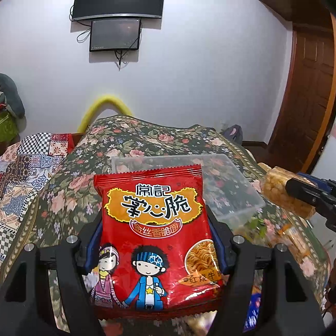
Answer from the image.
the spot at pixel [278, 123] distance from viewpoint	69 in
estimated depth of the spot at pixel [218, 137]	25 in
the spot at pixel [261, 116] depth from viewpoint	71 in
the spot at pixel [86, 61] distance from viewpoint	38 in
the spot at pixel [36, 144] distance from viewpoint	25 in
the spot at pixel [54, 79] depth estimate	37 in
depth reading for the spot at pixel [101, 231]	3 in
